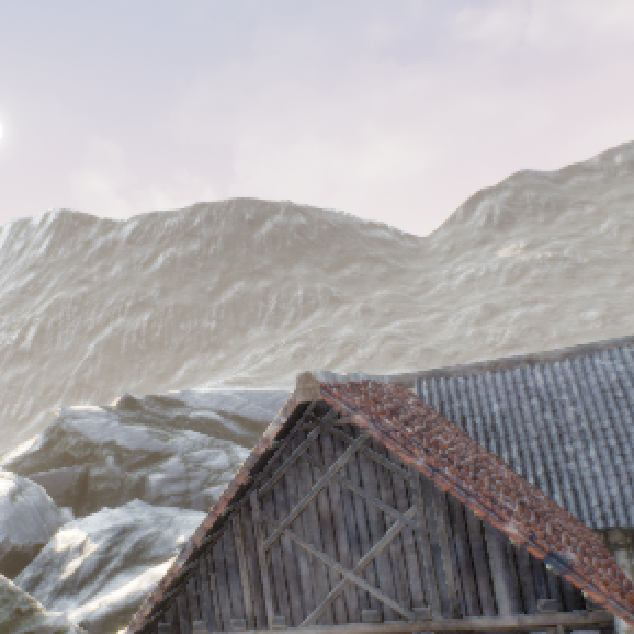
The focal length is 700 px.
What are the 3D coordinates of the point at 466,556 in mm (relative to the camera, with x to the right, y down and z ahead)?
(1627, 2706, 7841)

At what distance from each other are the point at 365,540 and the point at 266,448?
162cm

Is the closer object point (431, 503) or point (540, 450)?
point (431, 503)

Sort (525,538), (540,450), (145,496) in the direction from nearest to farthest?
(525,538), (540,450), (145,496)

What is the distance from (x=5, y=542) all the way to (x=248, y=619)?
1236 centimetres

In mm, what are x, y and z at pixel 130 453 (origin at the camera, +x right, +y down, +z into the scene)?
(-7243, 5358, 26192)

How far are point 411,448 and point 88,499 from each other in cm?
2179

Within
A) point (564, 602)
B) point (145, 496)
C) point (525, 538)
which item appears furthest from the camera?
point (145, 496)

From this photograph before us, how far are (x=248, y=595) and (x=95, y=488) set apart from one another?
63.7 ft

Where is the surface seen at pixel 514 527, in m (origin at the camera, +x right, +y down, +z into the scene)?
(1.96, 2.16, 7.15)

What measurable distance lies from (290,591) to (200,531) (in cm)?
135

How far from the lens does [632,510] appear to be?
39.3ft

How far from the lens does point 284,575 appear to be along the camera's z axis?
8.25 m

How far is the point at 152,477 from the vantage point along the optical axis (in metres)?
24.7

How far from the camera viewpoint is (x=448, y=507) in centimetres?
793

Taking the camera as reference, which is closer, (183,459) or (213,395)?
(183,459)

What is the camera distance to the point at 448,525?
791 cm

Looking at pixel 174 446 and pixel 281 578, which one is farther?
pixel 174 446

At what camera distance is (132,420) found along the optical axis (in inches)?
1130

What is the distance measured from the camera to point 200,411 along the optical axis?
29.1 meters

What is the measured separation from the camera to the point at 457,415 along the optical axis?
14.3 meters

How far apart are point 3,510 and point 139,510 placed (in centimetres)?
432

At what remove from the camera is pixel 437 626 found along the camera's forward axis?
7.78m
